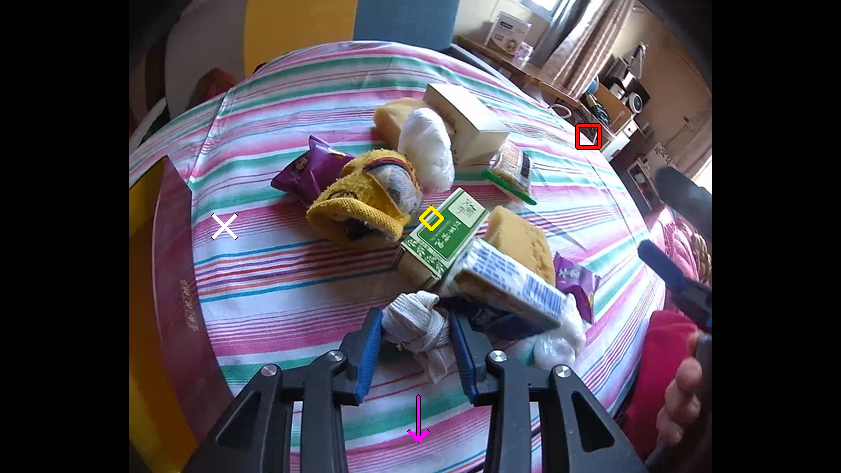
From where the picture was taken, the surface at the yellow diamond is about 14cm away.
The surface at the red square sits 121cm from the camera.
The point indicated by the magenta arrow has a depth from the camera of 10cm.
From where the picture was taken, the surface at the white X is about 13cm away.
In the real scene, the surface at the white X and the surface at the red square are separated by 209cm, point to point.
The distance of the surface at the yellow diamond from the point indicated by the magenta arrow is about 14cm.
